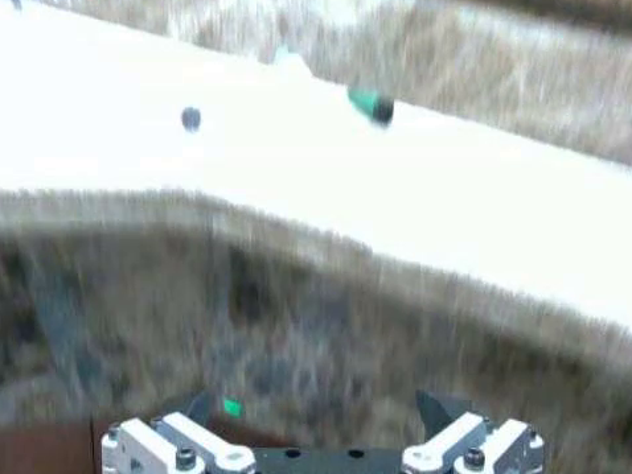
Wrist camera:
Query: Roughly how far is the spot at x=70, y=461 from the spot at x=411, y=256 in the actual scene (inches)?
Result: 22.4
Query: hey which is further back, the spot at x=388, y=164 or the spot at x=411, y=256
Result: spot at x=388, y=164
Query: Is the spot at x=127, y=19 or the spot at x=566, y=27 the nearer one?
Result: spot at x=566, y=27
Query: i need the depth for the spot at x=270, y=357
(Unit: inches)
Result: 15.5
Query: Is the spot at x=70, y=461 further back in the scene than the spot at x=144, y=203? Answer yes or no.
Result: yes
